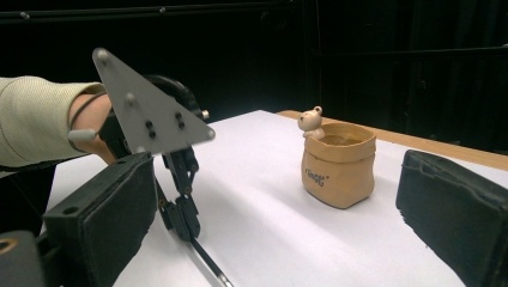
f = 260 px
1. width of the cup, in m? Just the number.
0.075
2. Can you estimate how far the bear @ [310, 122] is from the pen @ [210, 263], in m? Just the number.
0.175
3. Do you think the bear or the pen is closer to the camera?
pen
